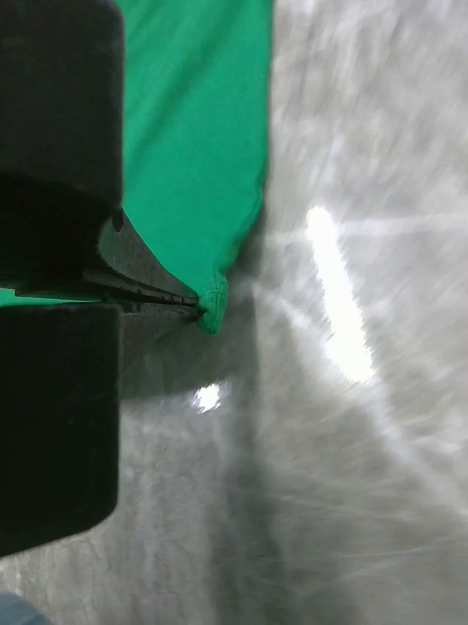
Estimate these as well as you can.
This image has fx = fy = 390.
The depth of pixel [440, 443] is 14 cm.
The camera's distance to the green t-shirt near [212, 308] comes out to 16 cm.
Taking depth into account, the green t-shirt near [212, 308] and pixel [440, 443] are 10 cm apart.
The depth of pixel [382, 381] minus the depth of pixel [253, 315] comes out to -3 cm.
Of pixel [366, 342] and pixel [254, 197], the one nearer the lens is pixel [366, 342].
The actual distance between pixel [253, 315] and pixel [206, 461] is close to 7 cm.
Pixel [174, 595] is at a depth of 15 cm.
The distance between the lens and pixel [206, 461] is 17 cm.
